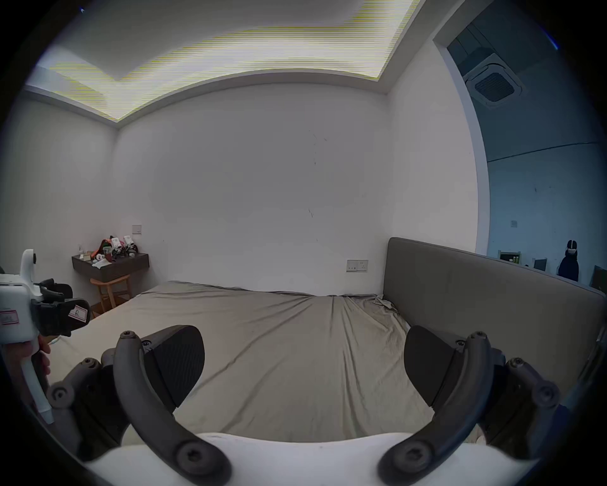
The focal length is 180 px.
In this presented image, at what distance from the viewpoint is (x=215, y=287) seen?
1406mm

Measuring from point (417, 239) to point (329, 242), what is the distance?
648 mm

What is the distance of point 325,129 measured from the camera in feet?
4.12

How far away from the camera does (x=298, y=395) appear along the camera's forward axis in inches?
18.90

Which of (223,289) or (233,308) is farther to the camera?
(223,289)

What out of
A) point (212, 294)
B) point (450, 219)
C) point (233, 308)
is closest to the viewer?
point (450, 219)

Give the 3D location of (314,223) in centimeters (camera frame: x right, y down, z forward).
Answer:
(8.2, -15.4, 135.6)

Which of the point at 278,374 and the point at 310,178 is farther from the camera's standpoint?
the point at 310,178

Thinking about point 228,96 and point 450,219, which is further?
point 228,96

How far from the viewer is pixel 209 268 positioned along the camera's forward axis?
4.592ft

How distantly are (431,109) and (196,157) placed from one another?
1798mm

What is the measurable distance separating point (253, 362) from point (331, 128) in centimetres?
161.9

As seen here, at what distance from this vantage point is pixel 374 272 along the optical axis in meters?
1.41

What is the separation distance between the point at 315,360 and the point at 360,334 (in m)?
0.32

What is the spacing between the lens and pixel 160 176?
4.222 feet

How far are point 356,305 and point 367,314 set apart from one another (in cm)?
14.5

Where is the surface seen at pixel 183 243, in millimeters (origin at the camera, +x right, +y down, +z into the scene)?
(-1063, -3, 1371)

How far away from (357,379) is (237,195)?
4.593 feet

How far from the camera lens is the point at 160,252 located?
4.522 feet

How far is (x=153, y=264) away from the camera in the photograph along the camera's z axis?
4.569 feet

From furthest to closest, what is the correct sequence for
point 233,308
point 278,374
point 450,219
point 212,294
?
point 212,294
point 233,308
point 450,219
point 278,374

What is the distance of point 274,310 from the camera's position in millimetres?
1116

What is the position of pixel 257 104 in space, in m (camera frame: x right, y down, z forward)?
(-0.393, -1.196, 1.222)
